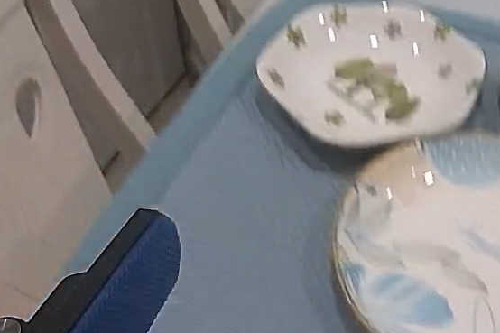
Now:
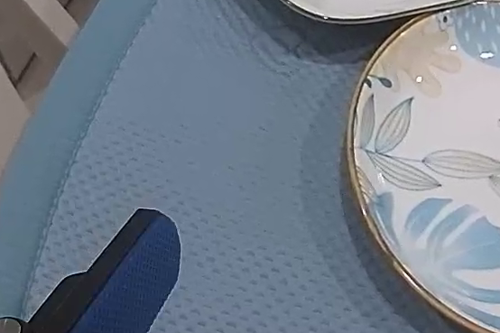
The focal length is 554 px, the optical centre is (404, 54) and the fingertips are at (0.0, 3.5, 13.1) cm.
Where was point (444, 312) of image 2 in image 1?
out of view
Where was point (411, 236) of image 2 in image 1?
[372, 296]
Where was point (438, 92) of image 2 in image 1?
[412, 200]
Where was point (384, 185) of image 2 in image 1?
[359, 259]
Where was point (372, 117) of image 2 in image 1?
[357, 213]
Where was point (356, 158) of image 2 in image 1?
[339, 239]
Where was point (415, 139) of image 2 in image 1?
[390, 231]
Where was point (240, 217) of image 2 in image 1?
[256, 273]
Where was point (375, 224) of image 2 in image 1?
[345, 284]
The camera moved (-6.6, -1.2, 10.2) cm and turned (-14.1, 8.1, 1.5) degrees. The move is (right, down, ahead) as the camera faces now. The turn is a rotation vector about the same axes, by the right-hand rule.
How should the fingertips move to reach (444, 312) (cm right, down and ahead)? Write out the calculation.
Match in image 1: out of view, so can't triangulate
Depth by eye: about 19.7 cm
Right of the camera: about 1.5 cm
Down from the camera: about 10.0 cm
From the fingertips = (right, down, depth) - fingertips = (1.5, 10.0, 19.7) - (0.0, 3.5, 13.1) = (1.5, 6.5, 6.6) cm
Between the fingers? no
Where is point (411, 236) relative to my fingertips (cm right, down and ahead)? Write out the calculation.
Match in image 1: (372, 296)
Lens distortion: significant, but it mostly cancels in the depth
Corrected for the turn = (372, 296) rotated by (14.1, -8.1, -1.5) degrees = (301, 151)
Disparity in x = 301 - 411 = -110 px
Pixels from centre = 301 - 404 = -103 px
Depth = (focal length * move right - pixels from centre * move ahead) / disparity = (554 * (-6.6) - (-103) * 10.2) / (-110) = (-3656.4 - (-1050.6)) / (-110) = -2605.8 / (-110) = 23.7 cm
Right of the camera: about 0.3 cm
Down from the camera: about 8.1 cm
From the fingertips = (right, down, depth) - fingertips = (0.3, 8.1, 23.7) - (0.0, 3.5, 13.1) = (0.3, 4.6, 10.6) cm
Between the fingers? no
